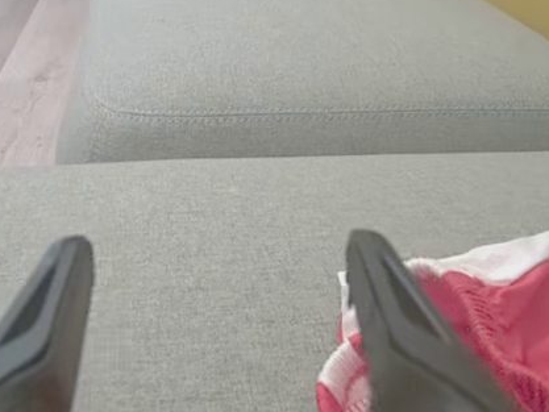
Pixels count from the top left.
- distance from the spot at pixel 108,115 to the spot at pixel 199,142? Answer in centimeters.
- They're about 8.7 centimeters apart.
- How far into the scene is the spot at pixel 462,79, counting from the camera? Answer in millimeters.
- I'd say 629 millimeters.
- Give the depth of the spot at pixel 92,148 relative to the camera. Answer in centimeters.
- 56.8 centimeters or so.
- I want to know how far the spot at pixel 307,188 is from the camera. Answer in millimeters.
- About 381 millimeters from the camera.
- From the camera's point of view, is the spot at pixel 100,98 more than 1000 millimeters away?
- No.
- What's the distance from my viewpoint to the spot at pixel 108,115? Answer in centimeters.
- It's about 56.7 centimeters away.
